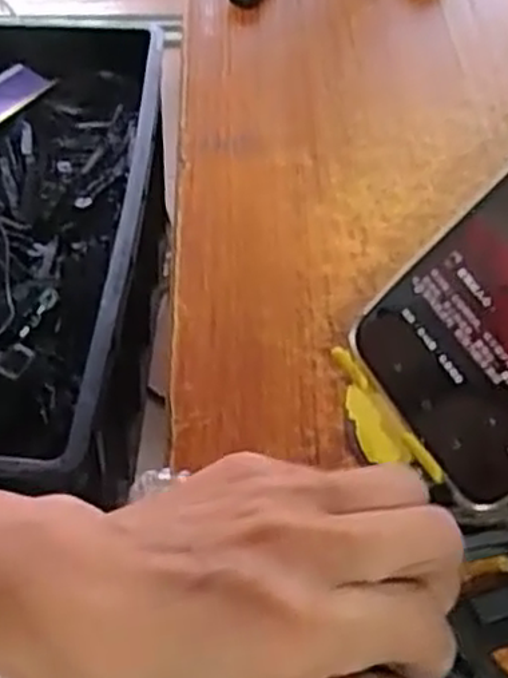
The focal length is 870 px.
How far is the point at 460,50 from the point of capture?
0.511 meters

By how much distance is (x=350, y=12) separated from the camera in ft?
1.779

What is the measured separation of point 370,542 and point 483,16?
411 mm

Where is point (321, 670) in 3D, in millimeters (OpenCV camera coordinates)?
(15, 78, 220)

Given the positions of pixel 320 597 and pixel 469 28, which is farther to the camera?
pixel 469 28

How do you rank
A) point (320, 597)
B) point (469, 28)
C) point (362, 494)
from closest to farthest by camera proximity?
point (320, 597)
point (362, 494)
point (469, 28)

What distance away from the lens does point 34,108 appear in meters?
0.974

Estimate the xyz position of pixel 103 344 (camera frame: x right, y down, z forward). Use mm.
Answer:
(-128, 3, 735)

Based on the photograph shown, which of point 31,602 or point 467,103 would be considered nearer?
point 31,602

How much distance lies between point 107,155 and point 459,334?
69.7 cm

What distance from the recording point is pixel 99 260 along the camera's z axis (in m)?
0.842

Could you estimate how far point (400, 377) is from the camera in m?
0.314

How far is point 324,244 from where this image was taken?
404 mm

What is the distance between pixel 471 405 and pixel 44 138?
0.775 meters

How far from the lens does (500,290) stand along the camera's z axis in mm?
290

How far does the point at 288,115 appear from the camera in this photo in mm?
468

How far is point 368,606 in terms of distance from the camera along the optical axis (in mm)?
225

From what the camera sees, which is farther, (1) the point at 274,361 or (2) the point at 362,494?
(1) the point at 274,361

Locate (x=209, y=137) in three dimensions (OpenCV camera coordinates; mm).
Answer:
(-24, -107, 451)

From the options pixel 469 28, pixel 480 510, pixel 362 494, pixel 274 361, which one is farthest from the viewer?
pixel 469 28

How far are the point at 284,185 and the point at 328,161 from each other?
0.030 metres

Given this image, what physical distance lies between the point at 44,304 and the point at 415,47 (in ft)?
1.405

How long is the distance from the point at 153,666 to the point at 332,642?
45 millimetres
